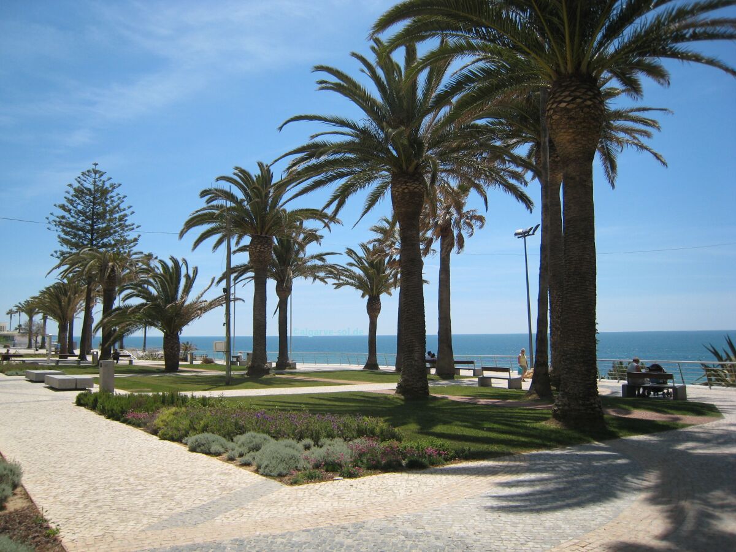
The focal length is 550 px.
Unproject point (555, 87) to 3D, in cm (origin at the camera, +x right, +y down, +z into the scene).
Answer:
(379, -380, 1102)

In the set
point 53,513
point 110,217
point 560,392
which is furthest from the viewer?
point 110,217

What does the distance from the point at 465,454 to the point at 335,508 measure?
3.05 meters

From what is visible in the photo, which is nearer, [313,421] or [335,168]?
[313,421]

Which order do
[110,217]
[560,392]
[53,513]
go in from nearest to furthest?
[53,513] < [560,392] < [110,217]

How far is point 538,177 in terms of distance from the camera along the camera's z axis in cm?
1891

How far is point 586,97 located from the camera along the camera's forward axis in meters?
10.6

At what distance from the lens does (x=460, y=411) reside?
42.3ft

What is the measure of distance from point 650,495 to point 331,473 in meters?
3.93

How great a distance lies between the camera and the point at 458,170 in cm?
1725

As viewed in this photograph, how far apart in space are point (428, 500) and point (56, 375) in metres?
20.0

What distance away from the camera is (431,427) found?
1045 cm

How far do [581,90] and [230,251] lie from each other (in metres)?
15.1

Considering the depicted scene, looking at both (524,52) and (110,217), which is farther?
(110,217)

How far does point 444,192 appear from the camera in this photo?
796 inches

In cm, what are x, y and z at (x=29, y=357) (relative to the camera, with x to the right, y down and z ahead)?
(-2644, 639, 4262)

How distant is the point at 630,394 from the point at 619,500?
11792 millimetres

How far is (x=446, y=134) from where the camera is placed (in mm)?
15641

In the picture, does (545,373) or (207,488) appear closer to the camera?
(207,488)

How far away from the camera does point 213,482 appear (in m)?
7.02

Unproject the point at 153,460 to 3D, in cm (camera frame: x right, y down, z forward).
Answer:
(-325, 279, 826)

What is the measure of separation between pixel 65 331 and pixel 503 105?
144ft

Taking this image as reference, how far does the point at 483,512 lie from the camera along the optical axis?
221 inches
